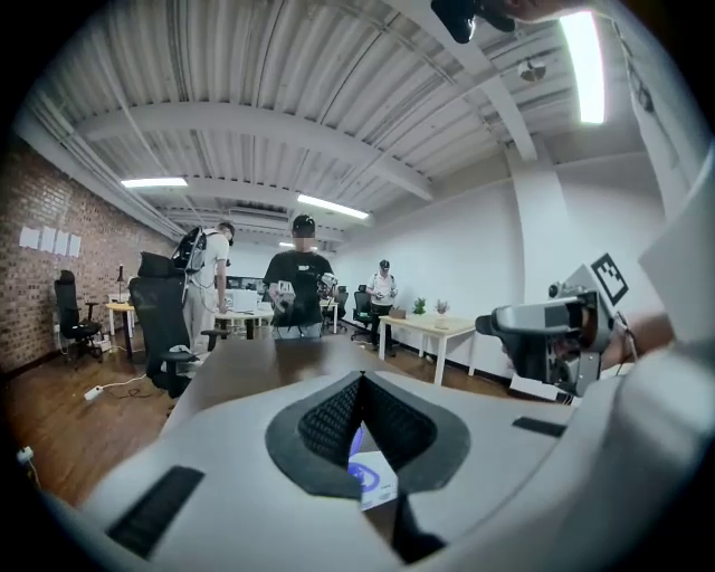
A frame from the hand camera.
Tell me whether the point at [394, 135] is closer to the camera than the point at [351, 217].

yes

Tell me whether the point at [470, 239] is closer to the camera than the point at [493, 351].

no

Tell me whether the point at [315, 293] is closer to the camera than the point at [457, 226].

yes

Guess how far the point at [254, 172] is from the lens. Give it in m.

2.30 meters

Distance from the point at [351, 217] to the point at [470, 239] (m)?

2.75 meters

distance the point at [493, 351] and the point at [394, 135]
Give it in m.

3.03 meters

